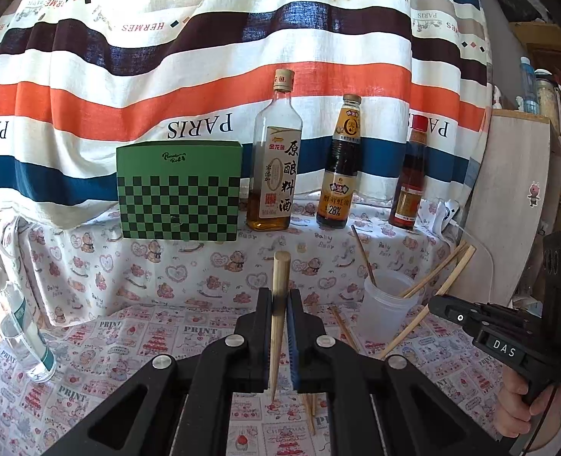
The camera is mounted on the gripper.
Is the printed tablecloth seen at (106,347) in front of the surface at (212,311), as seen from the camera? Yes
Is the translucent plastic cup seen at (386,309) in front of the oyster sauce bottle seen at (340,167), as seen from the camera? Yes
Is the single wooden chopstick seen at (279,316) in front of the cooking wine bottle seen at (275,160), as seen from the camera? Yes
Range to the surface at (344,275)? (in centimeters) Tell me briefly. In this image, the depth of the surface at (344,275) is roughly 42.0 centimeters.
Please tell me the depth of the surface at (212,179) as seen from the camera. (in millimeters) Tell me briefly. The surface at (212,179) appears at a camera distance of 285 millimeters.
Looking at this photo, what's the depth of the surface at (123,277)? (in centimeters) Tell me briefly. The surface at (123,277) sits 32.3 centimeters from the camera.
